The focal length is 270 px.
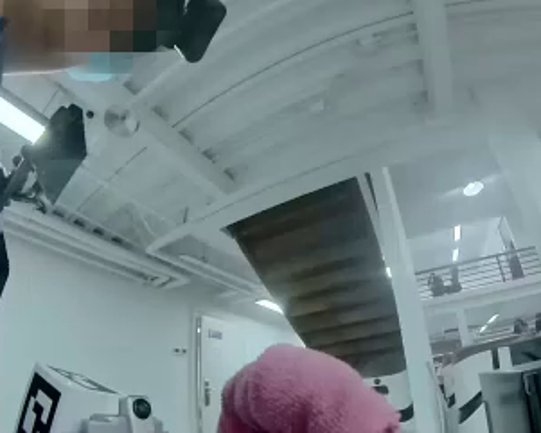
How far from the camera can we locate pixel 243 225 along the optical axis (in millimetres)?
2637

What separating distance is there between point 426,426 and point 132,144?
2644mm

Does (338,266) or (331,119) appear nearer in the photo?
(331,119)

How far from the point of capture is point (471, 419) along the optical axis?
998 mm

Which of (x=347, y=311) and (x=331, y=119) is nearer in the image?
(x=331, y=119)

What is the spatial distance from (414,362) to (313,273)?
1.604 m

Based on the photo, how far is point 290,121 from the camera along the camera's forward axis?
196.5 cm

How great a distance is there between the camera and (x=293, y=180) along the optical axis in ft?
6.745

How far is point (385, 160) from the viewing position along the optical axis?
73.00 inches

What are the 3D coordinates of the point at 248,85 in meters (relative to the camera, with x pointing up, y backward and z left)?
(0.812, -1.742, 0.152)

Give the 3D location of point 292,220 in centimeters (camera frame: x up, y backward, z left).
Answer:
(-2.9, -252.0, -19.2)

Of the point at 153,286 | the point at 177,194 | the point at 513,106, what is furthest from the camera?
the point at 153,286

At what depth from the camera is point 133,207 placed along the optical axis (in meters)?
2.601

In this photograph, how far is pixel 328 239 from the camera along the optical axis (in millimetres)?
2533

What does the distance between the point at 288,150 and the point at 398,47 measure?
1.029m

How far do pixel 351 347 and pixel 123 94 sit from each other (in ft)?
10.800

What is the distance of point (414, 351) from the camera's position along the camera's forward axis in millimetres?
1199

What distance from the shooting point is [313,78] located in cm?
169.4

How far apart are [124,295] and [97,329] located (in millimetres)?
487

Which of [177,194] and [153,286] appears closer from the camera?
[177,194]

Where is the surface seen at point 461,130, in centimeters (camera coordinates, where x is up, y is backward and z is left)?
(64.8, -155.7, -119.8)

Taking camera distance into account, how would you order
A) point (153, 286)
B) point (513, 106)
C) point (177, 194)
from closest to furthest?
1. point (513, 106)
2. point (177, 194)
3. point (153, 286)

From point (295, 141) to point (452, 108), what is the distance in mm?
1106
